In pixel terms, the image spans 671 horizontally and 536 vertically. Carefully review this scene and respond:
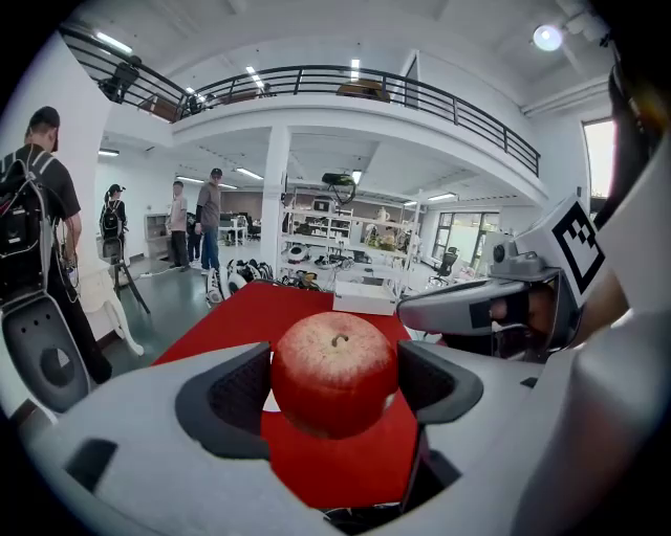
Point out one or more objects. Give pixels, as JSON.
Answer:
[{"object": "apple", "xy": [336, 371]}]

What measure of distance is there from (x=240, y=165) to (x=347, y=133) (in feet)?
13.551

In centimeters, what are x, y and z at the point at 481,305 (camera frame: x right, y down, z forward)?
(11.0, 3.0, 9.2)

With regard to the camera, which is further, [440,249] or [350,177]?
[440,249]

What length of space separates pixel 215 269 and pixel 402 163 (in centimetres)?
403.4

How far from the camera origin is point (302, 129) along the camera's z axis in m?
1.824

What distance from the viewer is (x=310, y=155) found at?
336.6 centimetres

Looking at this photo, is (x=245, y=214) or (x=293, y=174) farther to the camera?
(x=245, y=214)

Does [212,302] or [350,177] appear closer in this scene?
[212,302]

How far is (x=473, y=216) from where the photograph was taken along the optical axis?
435.0 cm

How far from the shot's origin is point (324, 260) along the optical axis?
2362 millimetres

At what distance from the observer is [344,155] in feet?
10.444

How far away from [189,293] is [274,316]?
7.335 feet

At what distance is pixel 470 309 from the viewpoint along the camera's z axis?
0.097 meters

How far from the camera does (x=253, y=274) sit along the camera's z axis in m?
1.904

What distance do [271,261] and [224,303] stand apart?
186.9 centimetres

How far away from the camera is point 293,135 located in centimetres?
243.7

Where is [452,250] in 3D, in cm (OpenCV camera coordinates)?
(349.3, -45.9, 409.8)
